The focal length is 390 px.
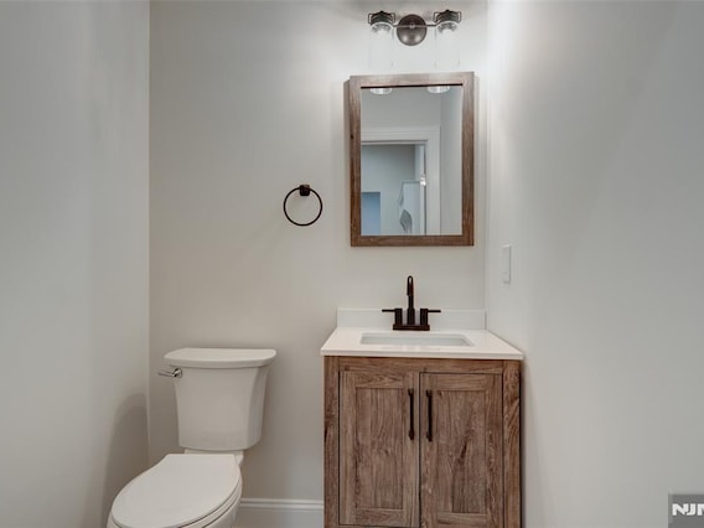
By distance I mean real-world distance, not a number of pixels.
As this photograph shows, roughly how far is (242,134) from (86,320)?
1.06 m

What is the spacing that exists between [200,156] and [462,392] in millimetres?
1595

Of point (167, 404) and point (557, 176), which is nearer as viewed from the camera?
point (557, 176)

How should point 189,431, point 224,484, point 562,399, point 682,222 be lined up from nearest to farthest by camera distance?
point 682,222
point 562,399
point 224,484
point 189,431

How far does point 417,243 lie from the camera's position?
185cm

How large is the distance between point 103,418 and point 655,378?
183 centimetres

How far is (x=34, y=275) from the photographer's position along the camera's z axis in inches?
48.9

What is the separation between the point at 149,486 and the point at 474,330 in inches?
55.8

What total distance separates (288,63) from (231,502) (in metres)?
1.85

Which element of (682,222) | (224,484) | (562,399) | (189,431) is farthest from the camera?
(189,431)

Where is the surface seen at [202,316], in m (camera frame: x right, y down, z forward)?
(-0.73, 0.26, 1.90)

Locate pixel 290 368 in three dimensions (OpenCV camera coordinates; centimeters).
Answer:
(-30, 51, 188)

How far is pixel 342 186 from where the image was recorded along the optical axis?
187cm

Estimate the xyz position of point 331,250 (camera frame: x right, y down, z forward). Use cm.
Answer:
(-10, -6, 187)

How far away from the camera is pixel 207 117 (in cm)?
191

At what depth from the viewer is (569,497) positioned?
1.04 meters

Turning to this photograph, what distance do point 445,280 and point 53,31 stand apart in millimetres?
1780

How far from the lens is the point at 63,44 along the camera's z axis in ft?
4.46

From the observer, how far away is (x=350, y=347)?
4.66 feet

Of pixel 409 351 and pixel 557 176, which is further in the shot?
pixel 409 351

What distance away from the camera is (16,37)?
1.18 meters

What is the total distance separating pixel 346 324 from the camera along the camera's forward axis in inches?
73.0
